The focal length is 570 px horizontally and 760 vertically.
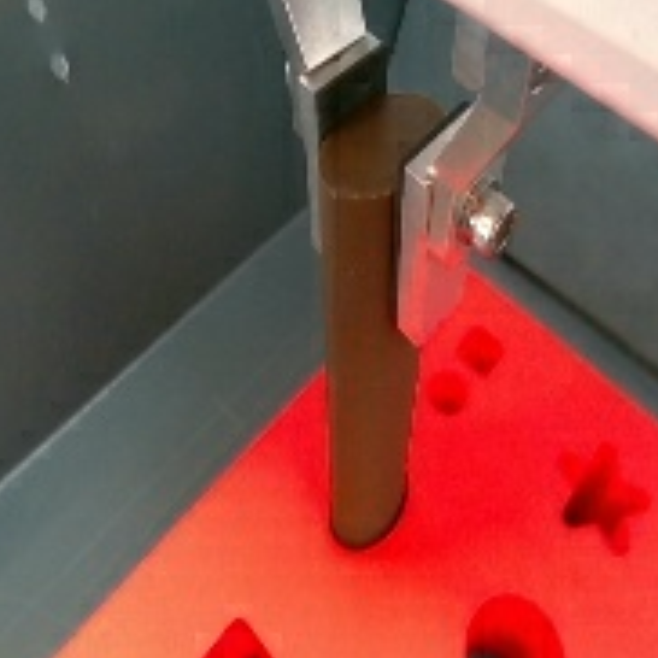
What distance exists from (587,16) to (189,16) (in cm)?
26.0

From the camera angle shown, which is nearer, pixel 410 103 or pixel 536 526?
pixel 410 103

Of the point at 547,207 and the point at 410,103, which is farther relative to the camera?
the point at 547,207

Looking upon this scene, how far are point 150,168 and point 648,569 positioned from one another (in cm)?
26.7

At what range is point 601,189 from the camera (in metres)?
0.323

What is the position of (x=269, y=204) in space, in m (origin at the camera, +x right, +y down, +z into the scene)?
(-0.037, -0.058, 0.358)

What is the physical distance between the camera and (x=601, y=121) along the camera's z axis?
1.062ft

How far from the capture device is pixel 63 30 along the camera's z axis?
0.837 ft

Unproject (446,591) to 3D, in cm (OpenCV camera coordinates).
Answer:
(4.3, 7.2, 20.1)

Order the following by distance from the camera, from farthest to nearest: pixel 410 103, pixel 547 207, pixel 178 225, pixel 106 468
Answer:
pixel 547 207 → pixel 178 225 → pixel 106 468 → pixel 410 103

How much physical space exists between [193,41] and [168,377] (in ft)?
0.435

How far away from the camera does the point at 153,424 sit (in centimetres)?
29.8

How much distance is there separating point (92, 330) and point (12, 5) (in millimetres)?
114

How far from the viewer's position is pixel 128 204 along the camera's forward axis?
11.62 inches

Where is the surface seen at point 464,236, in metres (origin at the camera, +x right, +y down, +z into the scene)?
(0.027, -0.014, 0.112)

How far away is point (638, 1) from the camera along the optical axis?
0.067 metres

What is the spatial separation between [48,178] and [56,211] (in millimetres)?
12

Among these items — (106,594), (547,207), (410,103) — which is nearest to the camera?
(410,103)

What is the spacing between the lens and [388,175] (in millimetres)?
117

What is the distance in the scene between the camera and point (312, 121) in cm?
12.5

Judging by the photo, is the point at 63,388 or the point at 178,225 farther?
the point at 178,225

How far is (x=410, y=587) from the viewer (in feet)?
0.664

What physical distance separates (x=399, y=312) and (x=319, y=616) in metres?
0.106
